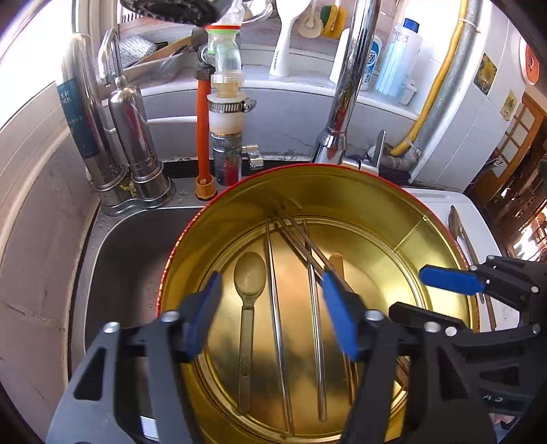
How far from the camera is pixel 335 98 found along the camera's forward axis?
21.3cm

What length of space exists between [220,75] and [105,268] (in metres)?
0.286

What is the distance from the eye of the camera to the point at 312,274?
0.686 ft

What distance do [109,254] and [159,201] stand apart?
116 millimetres

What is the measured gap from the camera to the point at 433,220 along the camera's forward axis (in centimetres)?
17.5

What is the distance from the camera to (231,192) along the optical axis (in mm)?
164

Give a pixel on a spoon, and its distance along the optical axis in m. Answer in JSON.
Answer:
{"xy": [250, 280], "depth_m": 0.201}

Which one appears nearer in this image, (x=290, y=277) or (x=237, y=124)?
(x=237, y=124)

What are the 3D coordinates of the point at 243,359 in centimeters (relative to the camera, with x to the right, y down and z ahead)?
(-2.5, 11.9, 15.6)

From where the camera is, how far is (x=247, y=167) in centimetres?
17.8

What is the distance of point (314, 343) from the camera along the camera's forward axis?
0.170 meters

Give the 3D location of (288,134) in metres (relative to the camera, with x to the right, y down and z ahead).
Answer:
(0.033, -0.170, 0.369)

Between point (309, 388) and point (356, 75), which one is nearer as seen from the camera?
point (309, 388)

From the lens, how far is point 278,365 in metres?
0.155

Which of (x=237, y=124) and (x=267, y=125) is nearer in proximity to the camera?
(x=237, y=124)

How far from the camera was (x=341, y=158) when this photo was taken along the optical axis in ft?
0.923

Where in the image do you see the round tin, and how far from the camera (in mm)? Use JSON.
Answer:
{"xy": [345, 191], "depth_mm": 221}

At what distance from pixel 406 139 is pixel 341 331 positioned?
1.527 ft

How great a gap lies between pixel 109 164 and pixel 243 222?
0.228 metres

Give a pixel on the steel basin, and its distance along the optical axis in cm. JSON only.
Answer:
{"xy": [123, 253], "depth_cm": 26.0}
